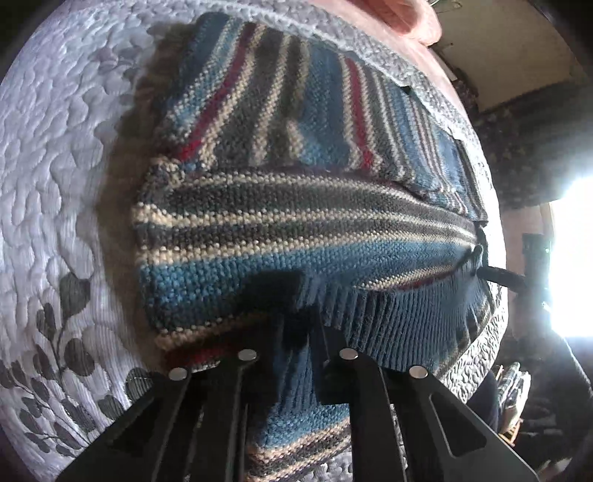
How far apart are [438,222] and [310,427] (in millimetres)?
267

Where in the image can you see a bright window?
(571, 259)

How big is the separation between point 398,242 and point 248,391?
175 millimetres

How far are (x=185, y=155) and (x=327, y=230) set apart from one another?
9.9cm

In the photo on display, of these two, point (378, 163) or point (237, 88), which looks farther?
point (378, 163)

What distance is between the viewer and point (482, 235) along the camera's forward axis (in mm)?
330

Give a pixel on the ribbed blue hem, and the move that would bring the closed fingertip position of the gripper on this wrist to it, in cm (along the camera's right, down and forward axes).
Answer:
(400, 318), offset (8.7, 2.0, 3.8)

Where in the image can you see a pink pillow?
[407,14]

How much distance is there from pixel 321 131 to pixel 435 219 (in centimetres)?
19.2

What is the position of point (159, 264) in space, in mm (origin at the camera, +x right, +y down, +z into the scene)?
(-66, 6, 96)

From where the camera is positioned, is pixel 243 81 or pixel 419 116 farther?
pixel 419 116

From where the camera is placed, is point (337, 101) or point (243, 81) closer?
point (243, 81)

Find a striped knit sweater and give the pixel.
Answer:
[296, 222]

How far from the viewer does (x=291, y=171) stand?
0.465ft

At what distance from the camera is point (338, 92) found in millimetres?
159

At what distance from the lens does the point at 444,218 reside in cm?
26.1

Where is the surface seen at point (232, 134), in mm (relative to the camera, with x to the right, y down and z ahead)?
(-35, -65, 110)

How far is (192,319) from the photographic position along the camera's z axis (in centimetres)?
10.2

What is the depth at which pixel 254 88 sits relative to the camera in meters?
0.128

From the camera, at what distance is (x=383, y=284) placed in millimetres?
175

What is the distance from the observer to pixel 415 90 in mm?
310
